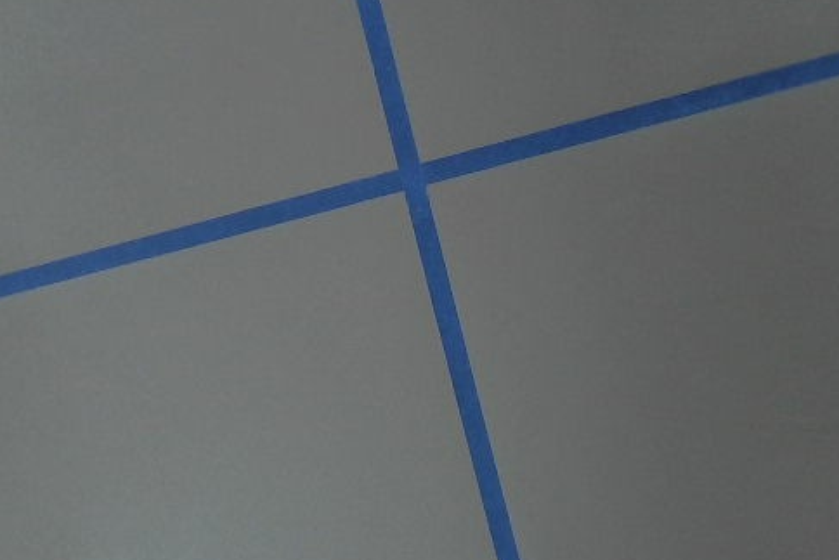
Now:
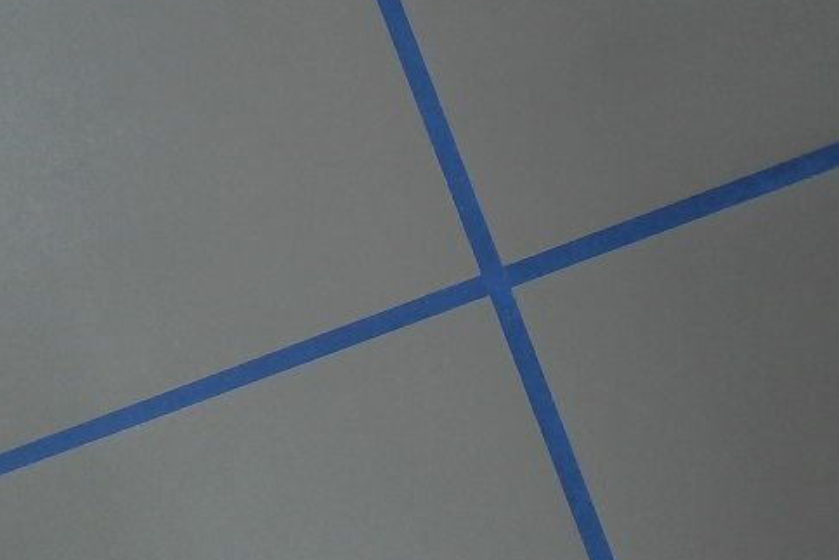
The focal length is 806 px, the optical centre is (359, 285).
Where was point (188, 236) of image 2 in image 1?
[101, 97]
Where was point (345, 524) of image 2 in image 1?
[238, 404]
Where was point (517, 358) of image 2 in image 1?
[424, 255]
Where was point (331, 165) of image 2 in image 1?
[259, 39]
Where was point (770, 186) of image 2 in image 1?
[686, 110]
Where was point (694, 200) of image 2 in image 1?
[613, 116]
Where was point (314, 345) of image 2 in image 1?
[223, 224]
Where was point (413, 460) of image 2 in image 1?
[312, 347]
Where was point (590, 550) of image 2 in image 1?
[472, 447]
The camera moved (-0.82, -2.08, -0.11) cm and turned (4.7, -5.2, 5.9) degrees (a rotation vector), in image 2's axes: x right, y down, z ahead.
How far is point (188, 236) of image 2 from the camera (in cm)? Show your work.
Same point in image 1: (101, 97)
Lens distortion: small
Without the rotation = (101, 97) rotated by (-4.7, 5.2, -5.9) degrees = (169, 192)
Parallax in y = 192 - 236 = -44 px
Pixels from centre = 192 - 285 = -93 px
Depth = (focal length × move down - pixels from centre × move ahead) / parallax = (806 × (-2.08) - (-93) × (-0.11)) / (-44) = (-1676.48 - 10.23) / (-44) = -1686.71 / (-44) = 38.3 cm
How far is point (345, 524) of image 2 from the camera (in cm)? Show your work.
Same point in image 1: (238, 404)
Lens distortion: small
Without the rotation = (238, 404) rotated by (-4.7, 5.2, -5.9) degrees = (327, 479)
Parallax in y = 479 - 524 = -45 px
Pixels from centre = 479 - 285 = 194 px
Depth = (focal length × move down - pixels from centre × move ahead) / parallax = (806 × (-2.08) - 194 × (-0.11)) / (-45) = (-1676.48 - (-21.34)) / (-45) = -1655.14 / (-45) = 36.8 cm
